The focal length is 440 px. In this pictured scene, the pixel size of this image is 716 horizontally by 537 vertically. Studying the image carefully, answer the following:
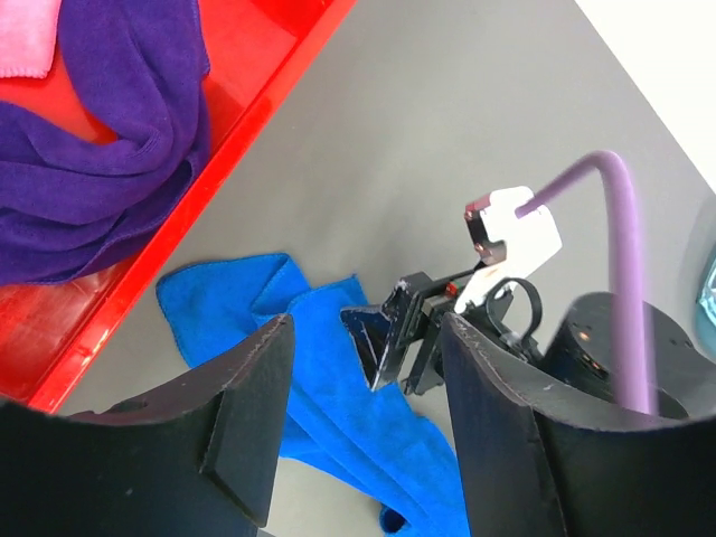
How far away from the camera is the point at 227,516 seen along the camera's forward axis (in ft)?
0.277

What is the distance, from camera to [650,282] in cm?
59.6

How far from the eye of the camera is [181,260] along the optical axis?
1.103 feet

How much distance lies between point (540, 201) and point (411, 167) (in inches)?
7.52

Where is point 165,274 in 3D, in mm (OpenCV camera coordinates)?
(-151, 4, 331)

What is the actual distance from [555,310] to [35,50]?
536mm

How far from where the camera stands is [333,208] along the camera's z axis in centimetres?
39.5

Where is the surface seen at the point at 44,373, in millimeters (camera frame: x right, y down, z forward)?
(-215, 70, 291)

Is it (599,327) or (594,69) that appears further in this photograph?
(594,69)

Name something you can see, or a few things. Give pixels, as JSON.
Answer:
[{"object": "red bin", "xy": [280, 56]}]

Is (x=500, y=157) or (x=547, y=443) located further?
(x=500, y=157)

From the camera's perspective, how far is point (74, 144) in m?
0.280

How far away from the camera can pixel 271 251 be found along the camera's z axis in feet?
1.206

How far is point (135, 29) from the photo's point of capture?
29.8 centimetres

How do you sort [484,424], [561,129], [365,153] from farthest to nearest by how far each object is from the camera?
[561,129] → [365,153] → [484,424]

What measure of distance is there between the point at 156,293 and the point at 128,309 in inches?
3.12

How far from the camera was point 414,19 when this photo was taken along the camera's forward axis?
44.5 cm

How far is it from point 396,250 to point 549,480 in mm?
363
